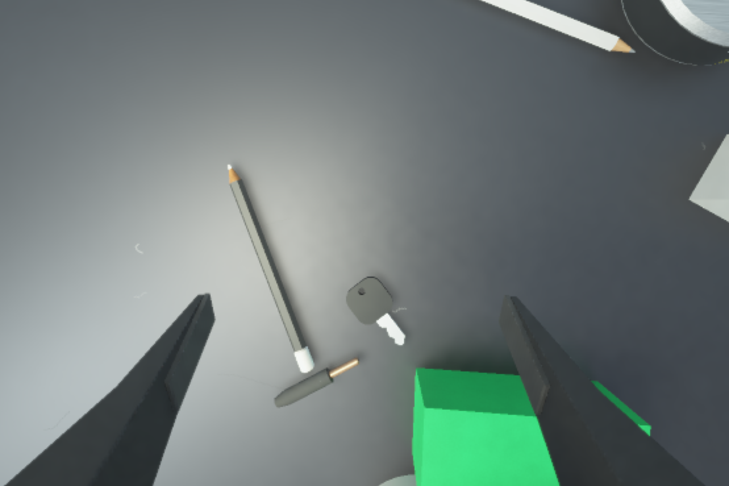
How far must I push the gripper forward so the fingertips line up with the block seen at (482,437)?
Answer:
About 8 mm along the axis.
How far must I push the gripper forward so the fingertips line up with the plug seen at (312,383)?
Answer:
About 46 mm along the axis.
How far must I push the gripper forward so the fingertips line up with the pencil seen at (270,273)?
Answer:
About 77 mm along the axis.
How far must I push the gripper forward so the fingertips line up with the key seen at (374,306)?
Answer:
About 69 mm along the axis.
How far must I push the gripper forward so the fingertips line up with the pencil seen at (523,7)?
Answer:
About 142 mm along the axis.
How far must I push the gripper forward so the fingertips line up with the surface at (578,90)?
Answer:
About 126 mm along the axis.
